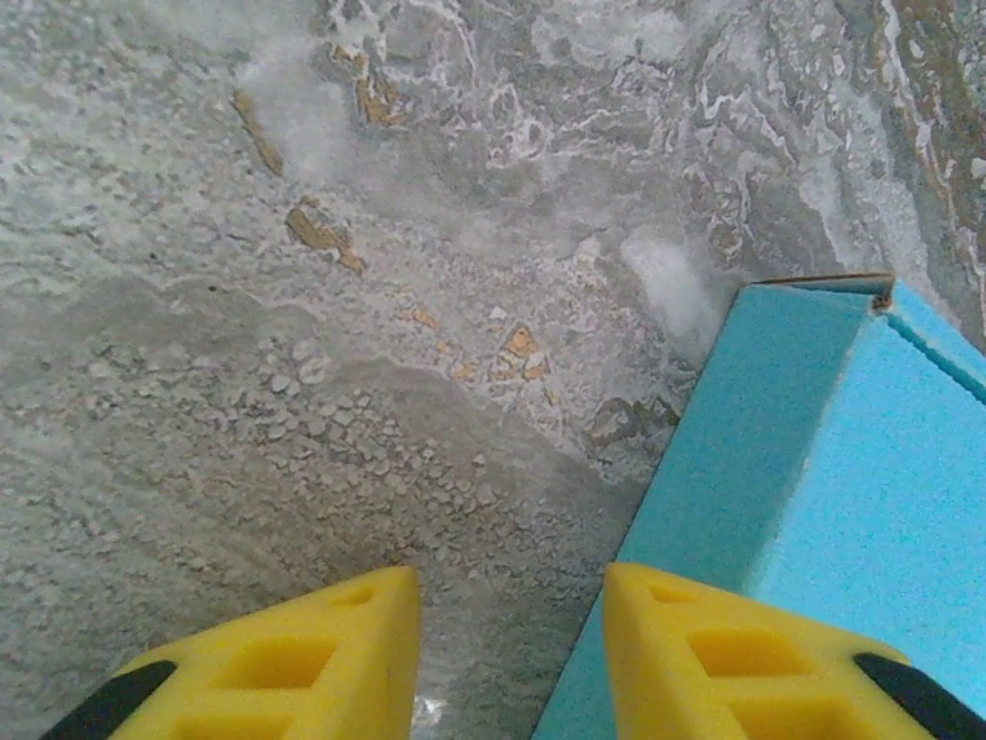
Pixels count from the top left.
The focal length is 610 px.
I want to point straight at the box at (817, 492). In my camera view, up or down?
up
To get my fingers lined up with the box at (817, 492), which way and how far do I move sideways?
1.8 inches to the right
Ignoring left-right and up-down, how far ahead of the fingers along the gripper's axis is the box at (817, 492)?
0.2 inches
